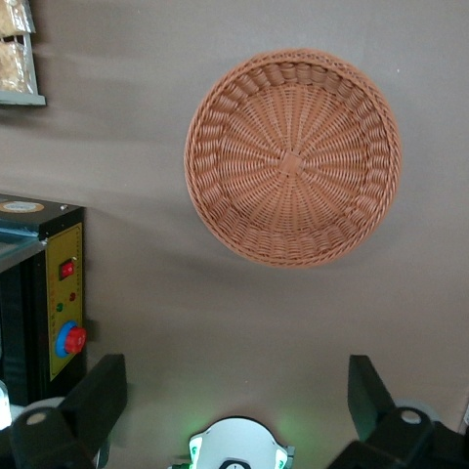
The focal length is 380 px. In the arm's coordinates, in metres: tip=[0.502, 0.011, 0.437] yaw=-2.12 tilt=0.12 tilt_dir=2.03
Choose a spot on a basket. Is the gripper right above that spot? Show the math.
Basket: pixel (292, 146)
Spot straight below the gripper: (276, 199)
Gap right in the picture ≈ 0.025 m
Gap up in the picture ≈ 0.078 m
Picture right, in the arm's axes = (cos(yaw), sin(yaw)) = (cos(-2.12), sin(-2.12)) = (-0.522, -0.853)
Picture up, in the arm's axes = (-sin(yaw), cos(yaw)) = (0.853, -0.522)
Move = gap right × picture right + gap up × picture up = 0.025 × (-0.522, -0.853) + 0.078 × (0.853, -0.522) = (0.053, -0.062) m
New position = tip + move = (0.502, 0.011) + (0.053, -0.062) = (0.555, -0.051) m
Length of the move = √(0.053² + (-0.062)²) = 0.082 m
Lined up (within 0.02 m)? 0.082 ≥ 0.02, so no
